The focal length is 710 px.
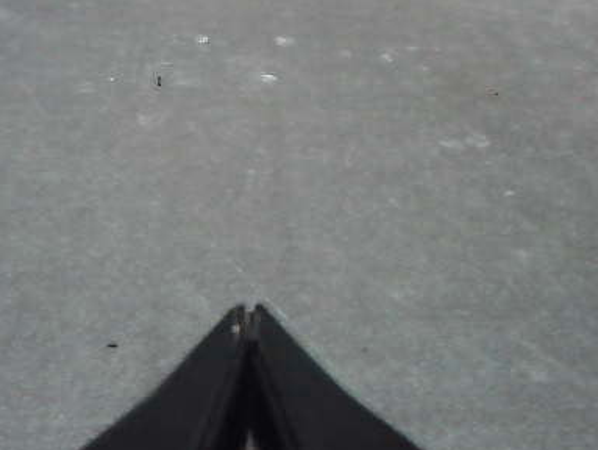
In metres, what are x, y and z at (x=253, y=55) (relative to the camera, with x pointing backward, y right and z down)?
(-0.535, -0.034, -0.130)

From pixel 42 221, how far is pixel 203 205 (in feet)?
0.266

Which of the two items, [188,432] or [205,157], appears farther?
[205,157]

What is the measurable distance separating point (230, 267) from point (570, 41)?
1.355 ft

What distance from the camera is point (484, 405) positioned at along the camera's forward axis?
279 mm

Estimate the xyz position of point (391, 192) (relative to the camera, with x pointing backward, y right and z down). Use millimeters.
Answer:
(-393, 50, -18)

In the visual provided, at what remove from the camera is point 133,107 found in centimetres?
45.0

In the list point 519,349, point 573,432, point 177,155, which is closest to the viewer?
point 573,432

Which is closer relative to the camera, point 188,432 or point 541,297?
point 188,432

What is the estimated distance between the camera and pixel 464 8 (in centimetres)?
65.4

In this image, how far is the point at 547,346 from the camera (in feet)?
1.011

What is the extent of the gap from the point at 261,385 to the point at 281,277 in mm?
224

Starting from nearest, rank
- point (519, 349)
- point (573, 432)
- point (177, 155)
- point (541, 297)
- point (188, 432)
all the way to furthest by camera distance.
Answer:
point (188, 432)
point (573, 432)
point (519, 349)
point (541, 297)
point (177, 155)

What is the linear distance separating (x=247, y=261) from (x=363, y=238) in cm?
6.1

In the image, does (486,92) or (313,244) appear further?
(486,92)

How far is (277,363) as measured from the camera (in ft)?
0.350

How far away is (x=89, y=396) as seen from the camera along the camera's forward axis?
26.3cm

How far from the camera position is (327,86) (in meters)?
0.497

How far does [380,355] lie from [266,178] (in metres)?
0.136

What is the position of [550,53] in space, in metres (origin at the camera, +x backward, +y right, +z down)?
(-0.576, 0.199, -0.137)

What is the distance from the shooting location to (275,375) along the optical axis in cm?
10.2

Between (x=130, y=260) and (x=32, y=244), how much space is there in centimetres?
4.8

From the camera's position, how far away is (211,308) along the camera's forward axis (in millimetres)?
307
